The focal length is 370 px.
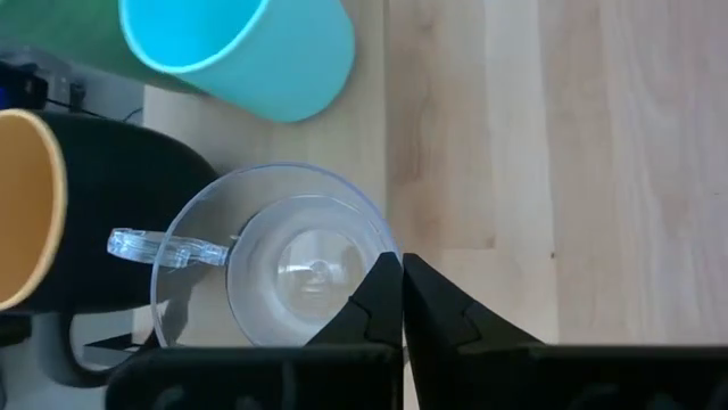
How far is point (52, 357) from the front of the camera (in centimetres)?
16.6

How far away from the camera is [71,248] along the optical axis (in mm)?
151

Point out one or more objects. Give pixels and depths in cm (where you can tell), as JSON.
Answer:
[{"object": "small clear cup", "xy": [289, 264]}, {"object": "shelf", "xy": [513, 125], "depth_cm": 32.5}]

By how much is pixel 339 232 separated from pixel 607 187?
252 millimetres

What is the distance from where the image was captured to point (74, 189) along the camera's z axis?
152mm

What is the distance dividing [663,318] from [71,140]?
38.8 cm

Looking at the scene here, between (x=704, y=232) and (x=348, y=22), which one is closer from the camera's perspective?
(x=348, y=22)

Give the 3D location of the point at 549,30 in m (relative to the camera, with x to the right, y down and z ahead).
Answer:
(0.161, -0.157, 0.321)

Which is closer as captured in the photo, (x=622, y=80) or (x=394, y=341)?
(x=394, y=341)

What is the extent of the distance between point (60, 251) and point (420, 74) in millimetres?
312

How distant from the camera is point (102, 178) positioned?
0.527 ft

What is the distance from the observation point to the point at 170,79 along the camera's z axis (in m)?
0.22

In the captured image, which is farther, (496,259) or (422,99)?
(422,99)

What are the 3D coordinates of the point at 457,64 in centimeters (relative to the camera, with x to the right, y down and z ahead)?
(8.6, -13.6, 34.6)

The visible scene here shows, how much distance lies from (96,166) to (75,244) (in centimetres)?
3.4

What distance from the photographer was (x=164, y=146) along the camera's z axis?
20.1 centimetres

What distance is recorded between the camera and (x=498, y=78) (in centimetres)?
33.2

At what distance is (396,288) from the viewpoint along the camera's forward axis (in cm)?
8.1
